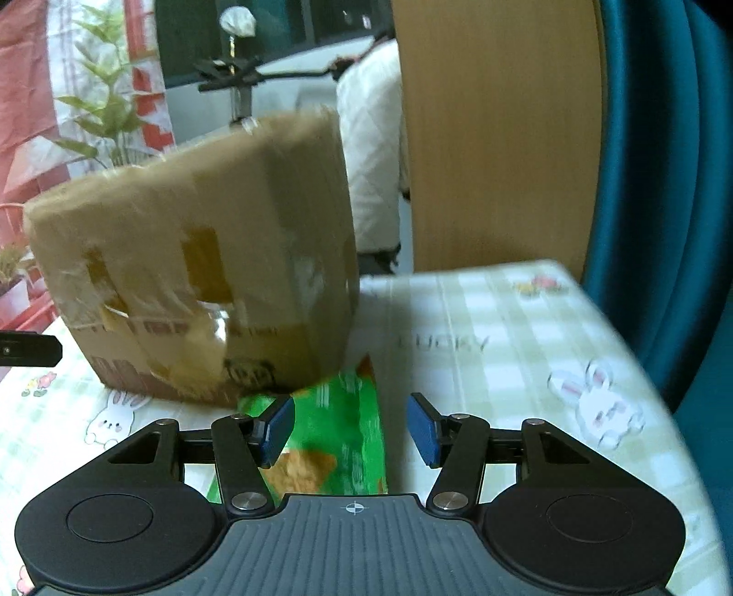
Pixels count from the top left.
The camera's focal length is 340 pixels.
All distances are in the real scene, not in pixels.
distance from the spot at pixel (398, 187) to the spot at pixel (287, 265) is roughly 661 millimeters
The spot at pixel (593, 343) is at a depth of 306 millimeters.
Given the spot at pixel (99, 260) and the spot at pixel (398, 187), the farther one from the lens is the spot at pixel (398, 187).
Seen from the camera, the spot at pixel (444, 322) lies at a depth of 371 millimeters.
